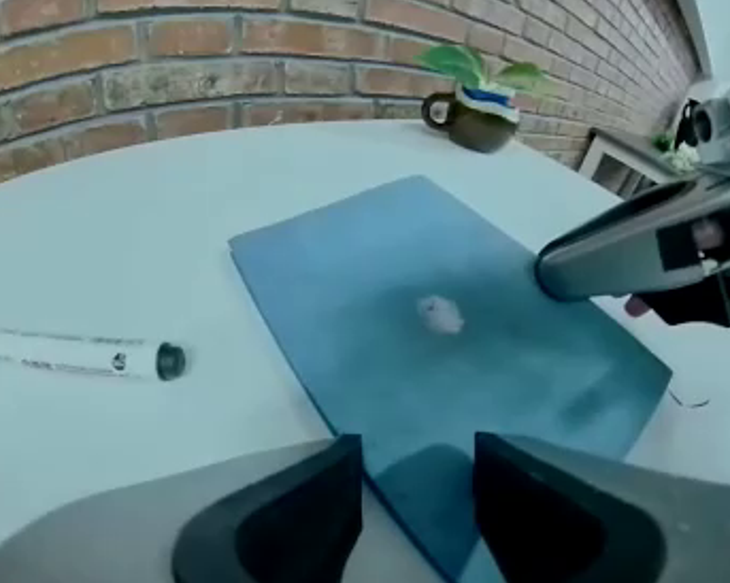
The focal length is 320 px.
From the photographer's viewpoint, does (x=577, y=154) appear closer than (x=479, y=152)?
No

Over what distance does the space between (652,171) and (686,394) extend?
1238 millimetres

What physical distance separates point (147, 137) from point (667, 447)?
0.602m

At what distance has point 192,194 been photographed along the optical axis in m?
0.232

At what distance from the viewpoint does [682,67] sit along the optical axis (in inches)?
44.76

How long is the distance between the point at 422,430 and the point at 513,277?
0.086 meters

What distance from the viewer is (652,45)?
84.5 cm

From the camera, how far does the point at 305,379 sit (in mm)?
127

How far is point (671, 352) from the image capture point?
16.3cm

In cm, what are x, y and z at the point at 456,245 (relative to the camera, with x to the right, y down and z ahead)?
(4.7, -2.4, 16.1)

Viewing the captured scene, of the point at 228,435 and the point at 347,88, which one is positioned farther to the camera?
the point at 347,88

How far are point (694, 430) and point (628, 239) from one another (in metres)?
0.131

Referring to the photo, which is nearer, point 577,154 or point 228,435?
point 228,435

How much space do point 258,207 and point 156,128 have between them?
1.003ft

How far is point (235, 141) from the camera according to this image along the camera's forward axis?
31.7 centimetres

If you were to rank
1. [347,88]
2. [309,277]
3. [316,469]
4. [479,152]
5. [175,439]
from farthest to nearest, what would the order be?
[347,88], [479,152], [309,277], [175,439], [316,469]

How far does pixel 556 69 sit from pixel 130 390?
1.082 metres

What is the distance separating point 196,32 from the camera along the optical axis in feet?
1.075

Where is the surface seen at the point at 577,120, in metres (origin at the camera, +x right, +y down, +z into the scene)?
(0.752, -0.629, 0.915)

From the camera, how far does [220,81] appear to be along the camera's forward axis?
0.387m

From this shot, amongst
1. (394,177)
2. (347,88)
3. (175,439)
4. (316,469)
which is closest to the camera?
(316,469)

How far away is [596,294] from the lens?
5.16 inches

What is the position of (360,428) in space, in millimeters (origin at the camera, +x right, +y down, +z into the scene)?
(-3, 51, 115)
